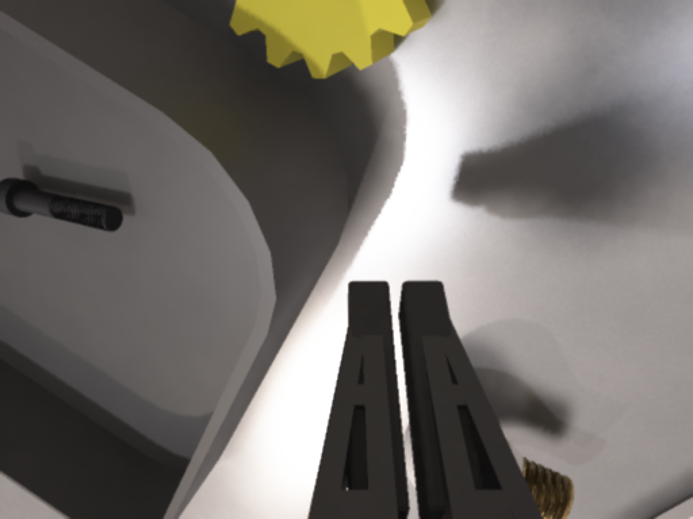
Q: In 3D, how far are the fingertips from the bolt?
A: Approximately 11.5cm.
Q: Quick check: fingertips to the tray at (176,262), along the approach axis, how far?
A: Approximately 4.9cm.
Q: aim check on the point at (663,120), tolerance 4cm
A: no
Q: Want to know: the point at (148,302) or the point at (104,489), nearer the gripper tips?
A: I'd say the point at (148,302).
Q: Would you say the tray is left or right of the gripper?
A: Pretty sure it's left.
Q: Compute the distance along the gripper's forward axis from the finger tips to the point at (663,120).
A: About 2.1cm.
